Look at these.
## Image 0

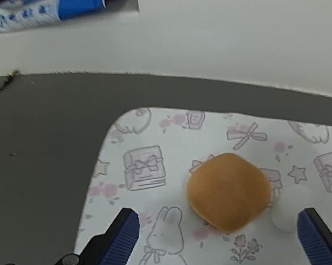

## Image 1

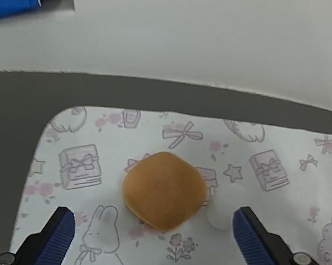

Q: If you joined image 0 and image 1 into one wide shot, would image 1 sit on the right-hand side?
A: yes
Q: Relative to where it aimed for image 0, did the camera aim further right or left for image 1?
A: right
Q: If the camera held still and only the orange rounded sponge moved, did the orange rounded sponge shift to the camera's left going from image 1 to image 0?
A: no
